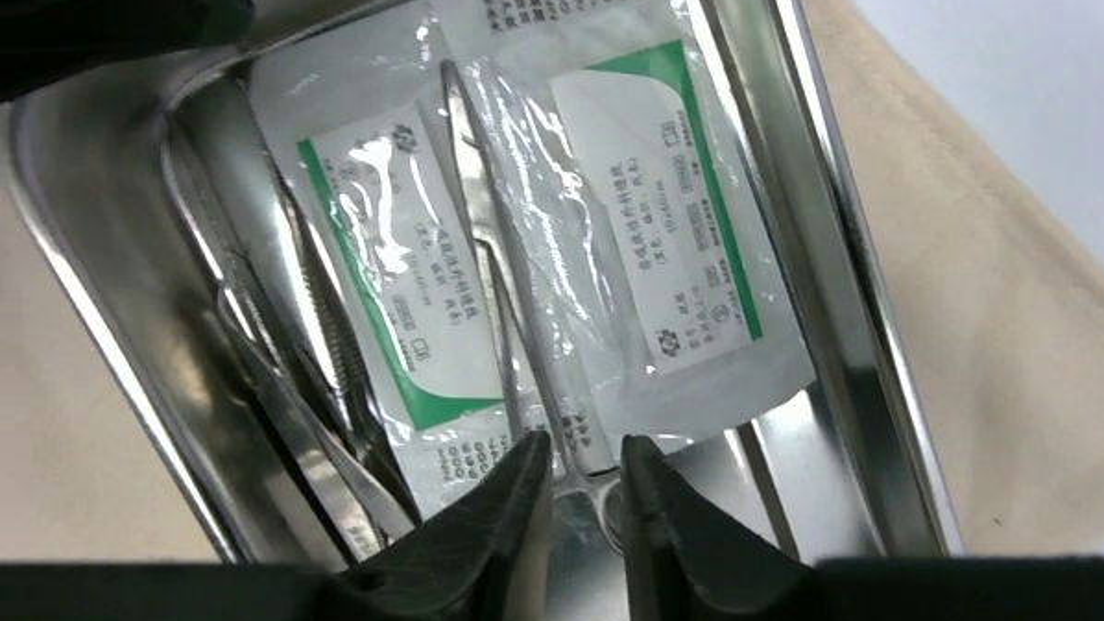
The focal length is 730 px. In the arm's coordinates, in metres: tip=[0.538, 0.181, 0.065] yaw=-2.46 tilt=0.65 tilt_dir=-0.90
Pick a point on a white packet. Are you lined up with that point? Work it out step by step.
White packet: pixel (637, 215)
Spot straight below the gripper: (573, 377)
Error right in the picture ≈ 0.016 m
Error up in the picture ≈ 0.044 m
Picture right, in the arm's axes = (cos(yaw), sin(yaw)) = (cos(-2.46), sin(-2.46)) = (-0.777, -0.630)
Picture up, in the arm's axes = (-sin(yaw), cos(yaw)) = (0.630, -0.777)
Move = error right × picture right + error up × picture up = 0.016 × (-0.777, -0.630) + 0.044 × (0.630, -0.777) = (0.015, -0.044) m
New position = tip + move = (0.538, 0.181) + (0.015, -0.044) = (0.553, 0.137) m
Length of the move = √(0.015² + (-0.044)²) = 0.046 m
Lined up (within 0.02 m)? 0.046 ≥ 0.02, so no
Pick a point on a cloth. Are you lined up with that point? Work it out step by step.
Cloth: pixel (1047, 377)
Spot straight below the gripper: (573, 377)
Error right in the picture ≈ 0.134 m
Error up in the picture ≈ -0.001 m
Picture right, in the arm's axes = (cos(yaw), sin(yaw)) = (cos(-2.46), sin(-2.46)) = (-0.777, -0.630)
Picture up, in the arm's axes = (-sin(yaw), cos(yaw)) = (0.630, -0.777)
Move = error right × picture right + error up × picture up = 0.134 × (-0.777, -0.630) + (-0.001) × (0.630, -0.777) = (-0.105, -0.084) m
New position = tip + move = (0.538, 0.181) + (-0.105, -0.084) = (0.433, 0.097) m
Length of the move = √((-0.105)² + (-0.084)²) = 0.134 m
Lined up (within 0.02 m)? 0.134 ≥ 0.02, so no
